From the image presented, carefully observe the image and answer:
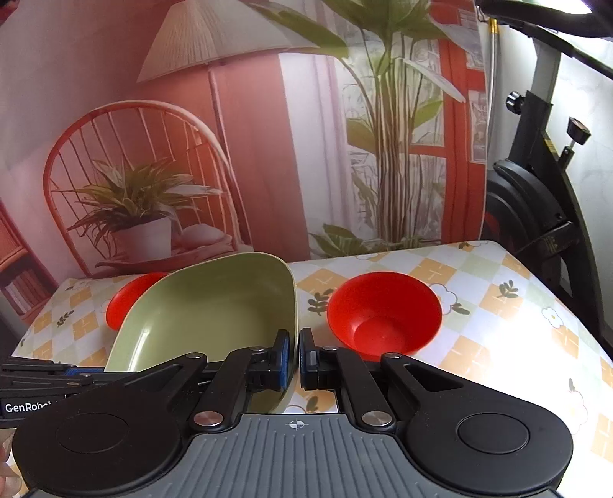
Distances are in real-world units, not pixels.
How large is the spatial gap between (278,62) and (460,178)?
0.41m

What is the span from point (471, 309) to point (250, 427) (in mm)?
353

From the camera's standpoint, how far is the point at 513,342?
259 mm

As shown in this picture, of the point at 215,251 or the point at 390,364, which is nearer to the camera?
the point at 390,364

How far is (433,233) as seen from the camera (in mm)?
565

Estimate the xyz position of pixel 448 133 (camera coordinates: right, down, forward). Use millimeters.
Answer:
(295, -256, 446)

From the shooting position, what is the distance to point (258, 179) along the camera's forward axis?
1.629 feet

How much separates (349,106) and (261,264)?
0.38 m

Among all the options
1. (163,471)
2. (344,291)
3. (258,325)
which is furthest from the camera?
(344,291)

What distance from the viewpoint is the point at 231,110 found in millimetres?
408

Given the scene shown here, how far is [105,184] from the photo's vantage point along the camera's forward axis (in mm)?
447

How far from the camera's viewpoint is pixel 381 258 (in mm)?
434

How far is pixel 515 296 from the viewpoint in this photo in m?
0.31

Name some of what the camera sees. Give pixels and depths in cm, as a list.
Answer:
- green plate [214,310]: 19.6 cm
- black exercise bike [536,213]: 44.5 cm
- table [497,326]: 28.3 cm

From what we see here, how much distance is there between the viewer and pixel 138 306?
7.51 inches

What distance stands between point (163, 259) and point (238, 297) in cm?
44.6

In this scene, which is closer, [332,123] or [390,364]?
[390,364]

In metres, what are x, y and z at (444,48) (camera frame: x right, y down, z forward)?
(0.273, -0.397, 0.348)
